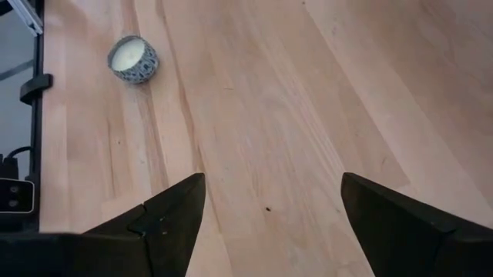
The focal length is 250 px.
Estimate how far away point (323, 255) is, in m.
0.23
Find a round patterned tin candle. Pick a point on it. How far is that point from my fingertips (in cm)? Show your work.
Where the fingertips would meet: at (272, 182), depth ≈ 10.9 cm
Round patterned tin candle: at (132, 57), depth ≈ 32.7 cm
Ahead = object depth - fingertip depth = 32.7 - 10.9 = 21.8 cm
Right of the fingertips ≈ -16.2 cm
Down from the fingertips ≈ -12.8 cm
Straight-line distance = sqrt(ahead^2 + right^2 + down^2) = sqrt(21.8^2 + (-16.2)^2 + (-12.8)^2) = 30.0 cm
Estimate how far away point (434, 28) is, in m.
0.28
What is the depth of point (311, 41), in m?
0.31
